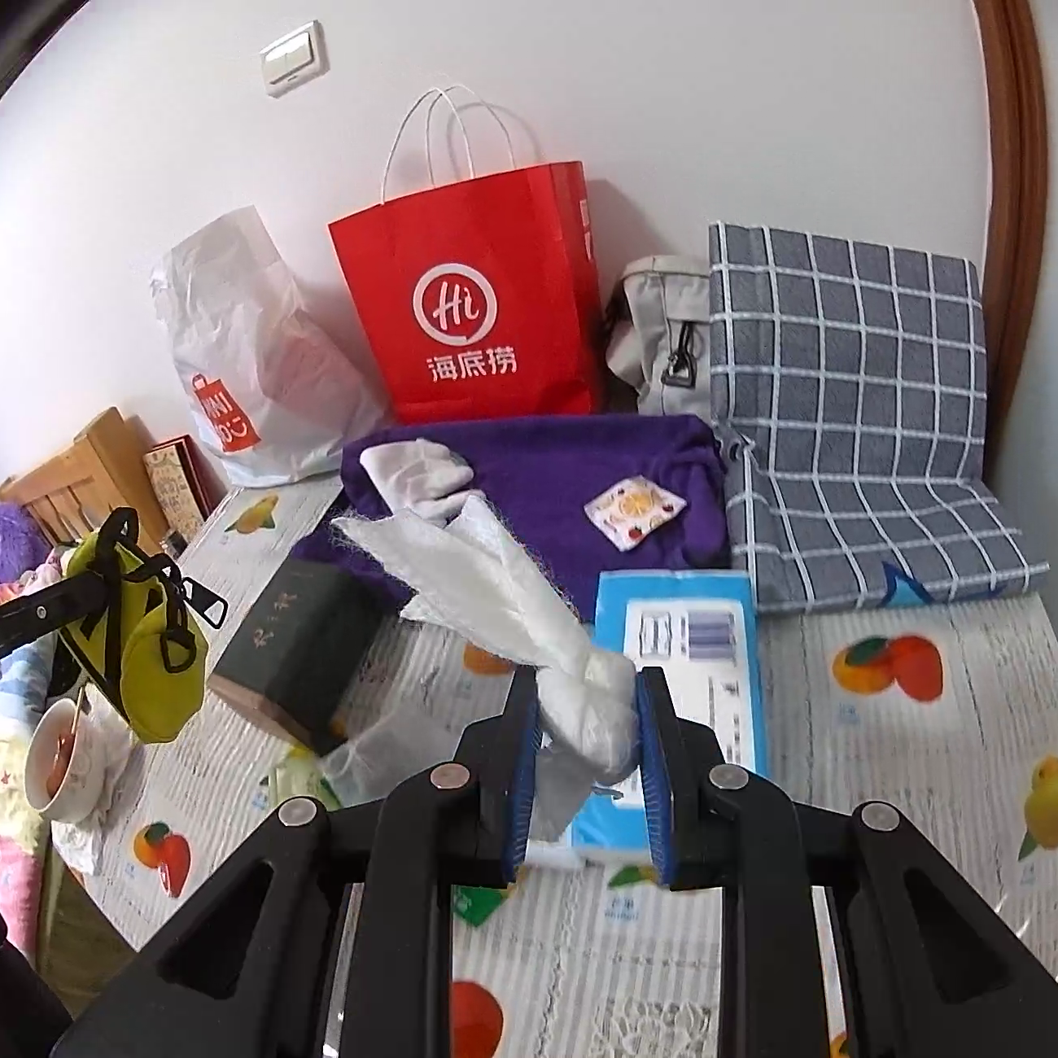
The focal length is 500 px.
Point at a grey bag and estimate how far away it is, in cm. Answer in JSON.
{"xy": [657, 351], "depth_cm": 44.7}
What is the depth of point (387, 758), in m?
0.26
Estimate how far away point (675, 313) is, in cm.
40.9
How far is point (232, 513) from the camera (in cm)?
50.2
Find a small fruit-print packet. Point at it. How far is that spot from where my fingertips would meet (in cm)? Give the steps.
Where the fingertips would meet: pixel (594, 692), depth ≈ 12.9 cm
Small fruit-print packet: pixel (630, 509), depth ≈ 39.5 cm
Ahead = object depth − fingertip depth = 39.5 − 12.9 = 26.6 cm
Right of the fingertips ≈ 3.1 cm
Down from the fingertips ≈ -7.2 cm
Straight-line distance = √(ahead² + right² + down²) = √(26.6² + 3.1² + (-7.2)²) = 27.7 cm
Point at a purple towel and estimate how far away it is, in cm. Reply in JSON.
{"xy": [539, 468], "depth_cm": 46.2}
